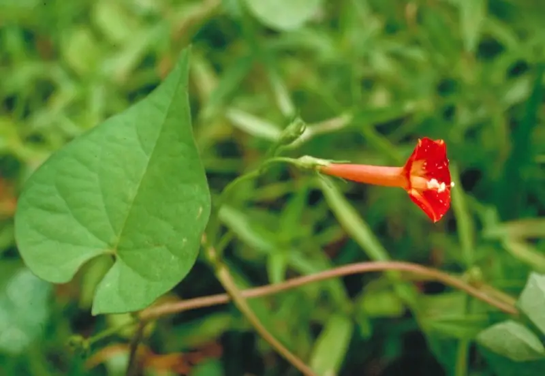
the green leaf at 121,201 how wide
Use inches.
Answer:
1.7
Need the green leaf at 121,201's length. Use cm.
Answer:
6.5
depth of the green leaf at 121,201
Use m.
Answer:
0.224
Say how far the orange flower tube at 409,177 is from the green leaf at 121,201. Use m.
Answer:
0.070
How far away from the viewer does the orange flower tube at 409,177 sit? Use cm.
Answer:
21.3
